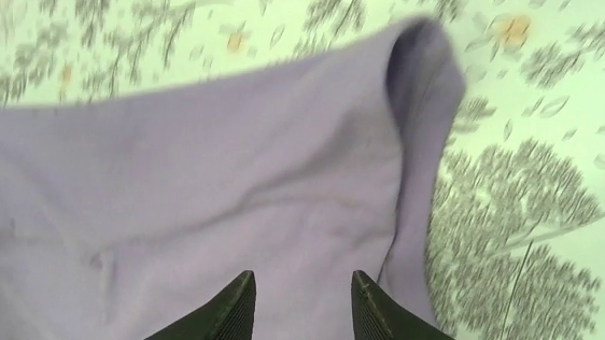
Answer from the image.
the cloth seen at x=113, y=213 distance (gripper tips): 21 cm
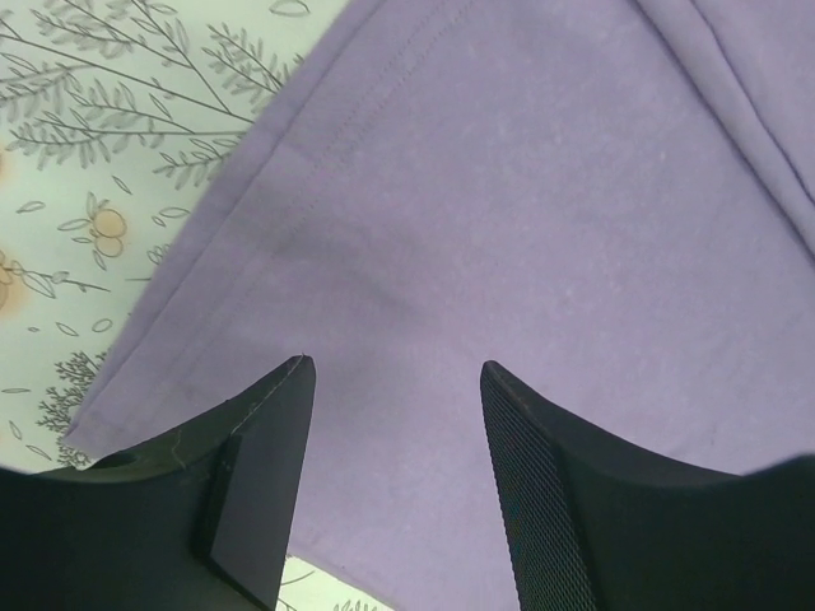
the cloth seen at x=518, y=183 distance (gripper tips): 8 cm
